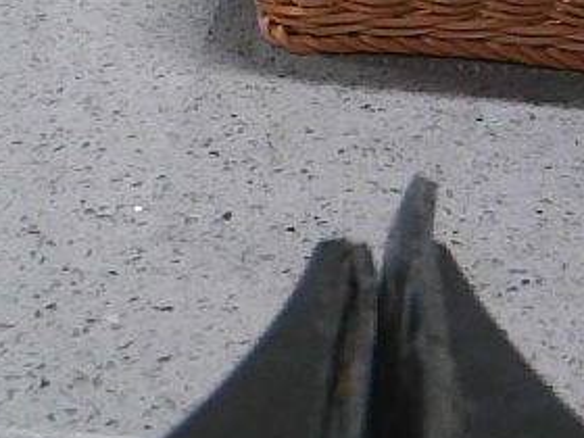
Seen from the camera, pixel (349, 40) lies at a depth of 31.4 cm.
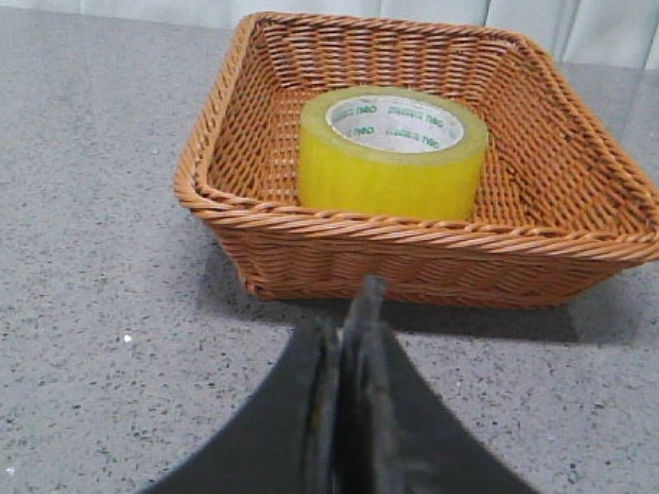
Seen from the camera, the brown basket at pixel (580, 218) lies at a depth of 40.4 cm.
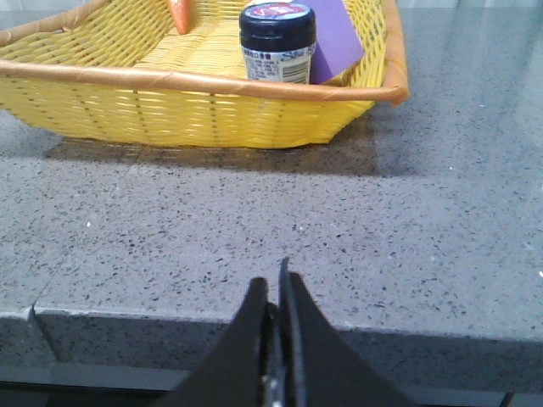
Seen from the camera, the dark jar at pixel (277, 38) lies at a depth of 24.8 cm.
